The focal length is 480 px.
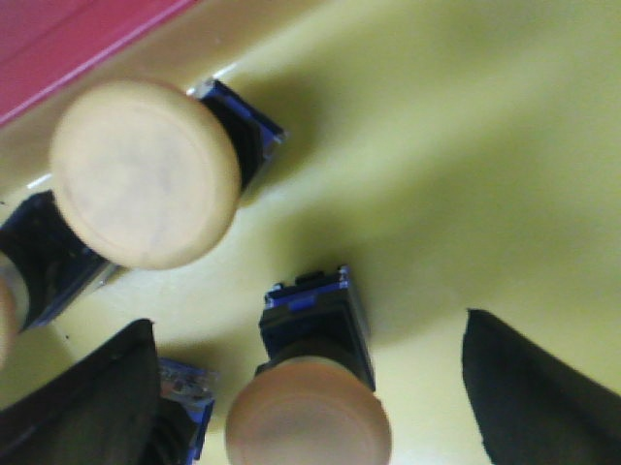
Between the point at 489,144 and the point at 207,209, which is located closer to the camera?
the point at 207,209

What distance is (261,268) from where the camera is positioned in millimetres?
181

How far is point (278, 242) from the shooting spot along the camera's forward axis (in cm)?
17.8

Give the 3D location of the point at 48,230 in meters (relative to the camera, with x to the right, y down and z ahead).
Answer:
(-0.075, 0.002, 0.140)

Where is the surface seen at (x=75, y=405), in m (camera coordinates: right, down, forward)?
(-0.037, 0.030, 0.077)

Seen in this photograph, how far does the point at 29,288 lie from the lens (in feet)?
0.412

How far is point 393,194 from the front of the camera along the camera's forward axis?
0.562ft

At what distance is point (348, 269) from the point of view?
0.578ft

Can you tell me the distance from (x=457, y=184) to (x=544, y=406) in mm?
100

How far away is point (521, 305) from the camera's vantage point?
17.7 centimetres

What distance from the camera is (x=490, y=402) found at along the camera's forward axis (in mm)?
101

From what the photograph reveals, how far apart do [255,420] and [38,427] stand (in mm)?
50

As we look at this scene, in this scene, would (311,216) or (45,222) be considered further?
(311,216)

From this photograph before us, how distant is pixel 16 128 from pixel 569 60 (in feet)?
0.580

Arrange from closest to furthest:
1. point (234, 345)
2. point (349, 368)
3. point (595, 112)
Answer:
point (349, 368) < point (595, 112) < point (234, 345)

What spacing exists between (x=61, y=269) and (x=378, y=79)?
117 millimetres

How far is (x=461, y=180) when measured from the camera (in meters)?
0.169

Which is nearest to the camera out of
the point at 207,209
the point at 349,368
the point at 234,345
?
the point at 207,209

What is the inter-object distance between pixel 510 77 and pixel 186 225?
0.396 feet

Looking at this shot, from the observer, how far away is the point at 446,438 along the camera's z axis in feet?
0.630

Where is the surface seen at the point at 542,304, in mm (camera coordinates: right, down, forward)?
(86, 31, 177)

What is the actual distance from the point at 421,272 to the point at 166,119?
11.5 centimetres

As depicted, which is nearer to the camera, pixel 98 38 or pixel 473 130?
pixel 98 38
